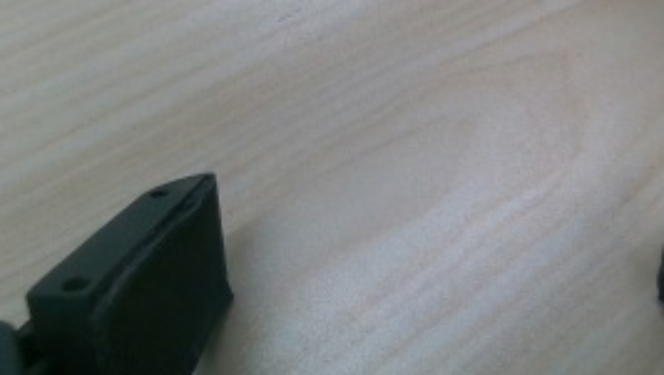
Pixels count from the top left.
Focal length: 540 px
Prompt: Is the spot at x=152, y=33 set back farther from the camera than the spot at x=652, y=316? True or false?
Response: True

Prompt: Can you tell me which is farther away, the spot at x=630, y=45 or the spot at x=461, y=284?
Response: The spot at x=630, y=45 is farther.

Prompt: Would the spot at x=254, y=110 be more than 8 centimetres from the camera in this shot? True or false?
Response: True

Prompt: Length of the straight line joining the spot at x=254, y=110 and the spot at x=152, y=33?
Response: About 3.5 centimetres.

Prompt: If you stretched a string from the spot at x=461, y=284 straight to the spot at x=630, y=45, how long would it be?
Response: Just about 8.0 centimetres.

Prompt: Camera distance of the spot at x=404, y=336?
Response: Its depth is about 10.7 centimetres.

Prompt: What's the depth to the spot at x=419, y=192?
Response: Maybe 11.9 centimetres.

Prompt: So how far is the spot at x=419, y=192 from the spot at x=404, y=336?
Response: That's roughly 3.1 centimetres.

